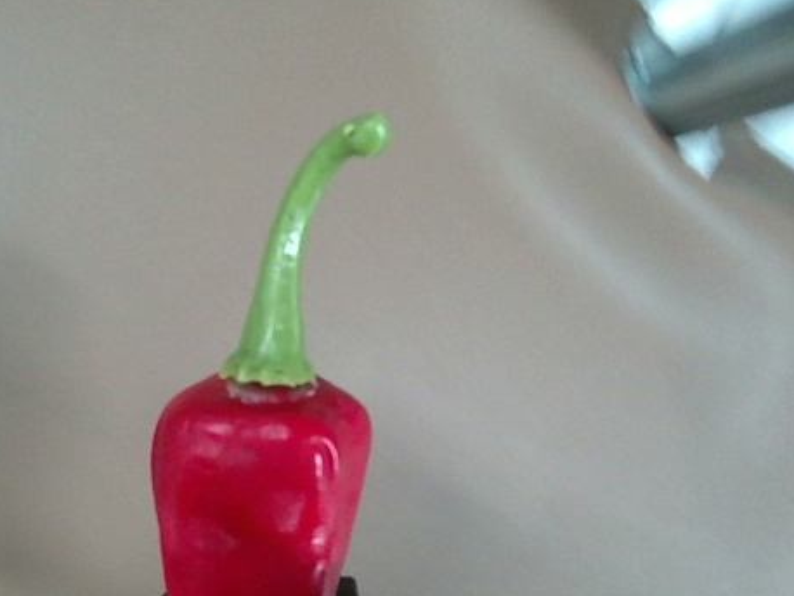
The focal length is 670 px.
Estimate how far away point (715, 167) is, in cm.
36.3
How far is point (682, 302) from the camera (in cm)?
36.9
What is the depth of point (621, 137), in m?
0.346
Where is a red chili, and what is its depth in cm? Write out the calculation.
Pixel: (259, 456)
Opposite edges: (153, 446), (366, 459)
Span in the image = √((366 - 153)² + (459 - 446)²) = 213 px
Physical span ≈ 3.9 cm
Distance = focal length · physical span / span in the image = 670 · 3.9 / 213 = 12.3 cm
